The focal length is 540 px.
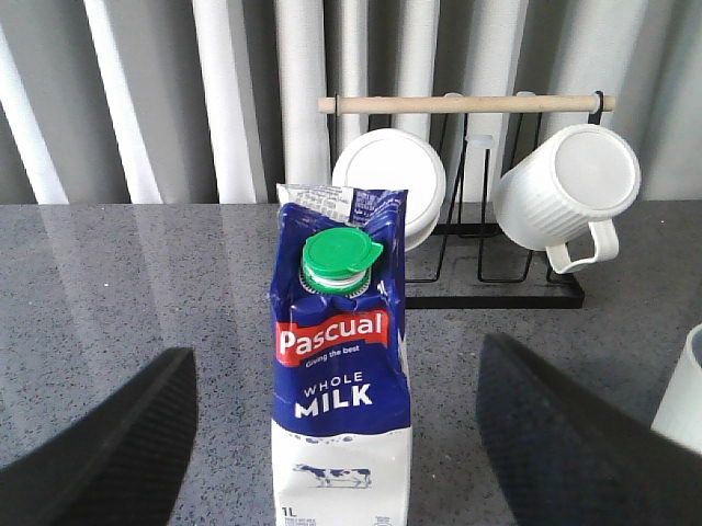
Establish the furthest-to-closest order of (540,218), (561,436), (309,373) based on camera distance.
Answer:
(540,218) > (309,373) > (561,436)

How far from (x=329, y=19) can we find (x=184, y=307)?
30.4 cm

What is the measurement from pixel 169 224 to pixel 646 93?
561 mm

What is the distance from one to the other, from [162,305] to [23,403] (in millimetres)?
132

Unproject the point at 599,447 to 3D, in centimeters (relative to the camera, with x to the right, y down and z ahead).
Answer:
(3.3, 2.8, 7.2)

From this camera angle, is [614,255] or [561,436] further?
[614,255]

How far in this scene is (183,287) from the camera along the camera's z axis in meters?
0.52

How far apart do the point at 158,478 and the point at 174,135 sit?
1.884 ft

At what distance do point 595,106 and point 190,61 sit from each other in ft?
1.34

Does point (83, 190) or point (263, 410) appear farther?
point (83, 190)

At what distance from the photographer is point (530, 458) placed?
0.09 m

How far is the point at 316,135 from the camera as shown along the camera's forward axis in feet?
1.94

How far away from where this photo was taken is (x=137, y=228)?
60.7 centimetres

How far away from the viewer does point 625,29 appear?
55.1 cm

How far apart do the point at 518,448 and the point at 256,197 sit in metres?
0.58

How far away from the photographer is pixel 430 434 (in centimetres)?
37.8

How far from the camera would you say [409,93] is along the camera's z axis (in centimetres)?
55.5

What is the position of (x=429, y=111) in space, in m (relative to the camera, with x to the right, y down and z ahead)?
(0.065, -0.106, 0.449)

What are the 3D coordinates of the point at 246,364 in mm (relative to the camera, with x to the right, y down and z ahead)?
(-85, 101, 433)

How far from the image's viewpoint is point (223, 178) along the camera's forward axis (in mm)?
629

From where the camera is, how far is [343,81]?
1.764 ft

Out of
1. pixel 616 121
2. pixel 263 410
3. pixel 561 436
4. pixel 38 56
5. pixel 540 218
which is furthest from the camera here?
pixel 616 121

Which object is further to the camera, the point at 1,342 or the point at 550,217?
the point at 1,342
